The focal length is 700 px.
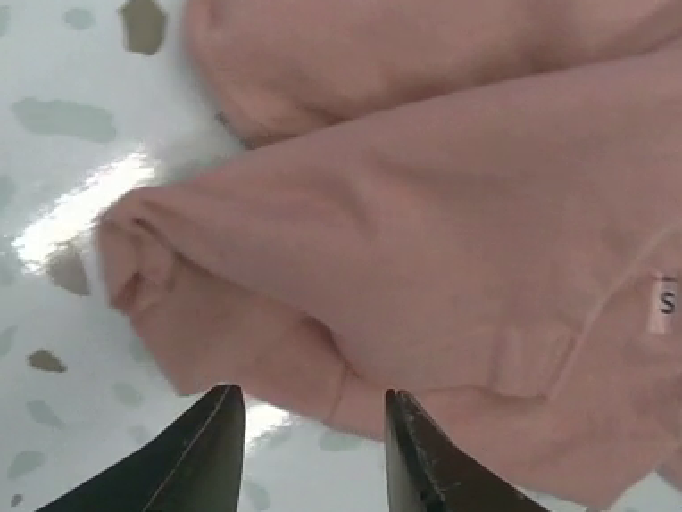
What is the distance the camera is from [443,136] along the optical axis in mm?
186

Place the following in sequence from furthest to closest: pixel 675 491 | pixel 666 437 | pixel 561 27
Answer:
pixel 675 491
pixel 666 437
pixel 561 27

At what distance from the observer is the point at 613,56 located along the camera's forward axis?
208 mm

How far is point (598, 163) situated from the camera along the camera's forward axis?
0.636ft

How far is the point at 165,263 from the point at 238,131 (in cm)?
4.9

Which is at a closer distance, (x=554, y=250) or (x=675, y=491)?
(x=554, y=250)

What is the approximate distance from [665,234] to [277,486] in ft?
0.518

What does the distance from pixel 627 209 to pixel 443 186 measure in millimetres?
56

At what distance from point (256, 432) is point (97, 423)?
55mm

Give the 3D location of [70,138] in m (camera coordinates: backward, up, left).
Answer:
(-0.224, 0.037, 0.086)

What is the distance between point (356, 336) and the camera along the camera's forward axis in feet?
0.702

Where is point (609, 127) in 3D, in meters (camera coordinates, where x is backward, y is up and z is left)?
(-0.187, 0.035, -0.072)

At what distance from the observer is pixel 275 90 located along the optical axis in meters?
0.208

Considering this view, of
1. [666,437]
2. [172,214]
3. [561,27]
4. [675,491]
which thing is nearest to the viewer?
[172,214]

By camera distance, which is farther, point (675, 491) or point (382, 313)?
point (675, 491)

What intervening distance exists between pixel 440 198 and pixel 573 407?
9.8 centimetres

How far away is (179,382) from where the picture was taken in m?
0.220

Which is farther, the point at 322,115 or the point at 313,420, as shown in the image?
the point at 313,420

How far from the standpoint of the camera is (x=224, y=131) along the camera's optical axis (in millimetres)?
230

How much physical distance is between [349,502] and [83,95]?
17.0cm

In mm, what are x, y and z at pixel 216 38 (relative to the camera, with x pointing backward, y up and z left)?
(-202, 62, 36)

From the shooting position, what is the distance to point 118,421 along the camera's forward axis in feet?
0.791

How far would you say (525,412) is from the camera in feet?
0.803
